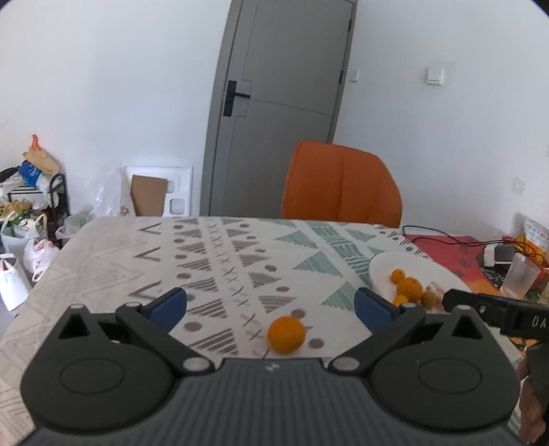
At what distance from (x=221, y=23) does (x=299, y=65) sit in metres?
0.590

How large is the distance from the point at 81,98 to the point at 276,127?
1325 millimetres

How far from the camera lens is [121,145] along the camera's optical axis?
134.9 centimetres

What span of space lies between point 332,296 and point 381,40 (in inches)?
62.93

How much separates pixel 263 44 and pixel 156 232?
1.491 meters

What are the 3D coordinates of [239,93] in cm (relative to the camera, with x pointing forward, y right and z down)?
(142.3, -20.3, -84.2)

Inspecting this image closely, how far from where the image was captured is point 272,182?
1.761 metres

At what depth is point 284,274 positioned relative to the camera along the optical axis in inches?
14.26

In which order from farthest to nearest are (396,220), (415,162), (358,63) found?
(358,63), (415,162), (396,220)

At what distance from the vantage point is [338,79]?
155.0cm

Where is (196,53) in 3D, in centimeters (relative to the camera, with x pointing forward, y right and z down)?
(123.3, -46.4, -107.2)

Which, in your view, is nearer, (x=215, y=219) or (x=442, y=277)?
(x=442, y=277)

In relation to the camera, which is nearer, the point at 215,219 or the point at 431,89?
the point at 215,219

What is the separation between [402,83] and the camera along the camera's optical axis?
41.71 inches

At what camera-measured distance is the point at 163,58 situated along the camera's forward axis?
1.189 metres

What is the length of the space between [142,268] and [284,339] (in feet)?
0.692

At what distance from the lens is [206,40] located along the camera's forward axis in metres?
1.210

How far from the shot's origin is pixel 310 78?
1498mm

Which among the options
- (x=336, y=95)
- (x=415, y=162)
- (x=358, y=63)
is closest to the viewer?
(x=415, y=162)

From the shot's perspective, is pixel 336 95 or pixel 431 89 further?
pixel 336 95

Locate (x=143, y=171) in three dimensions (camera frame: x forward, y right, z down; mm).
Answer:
(1449, -816, -369)

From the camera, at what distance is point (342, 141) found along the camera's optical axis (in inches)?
64.03

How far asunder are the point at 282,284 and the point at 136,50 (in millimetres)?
1624
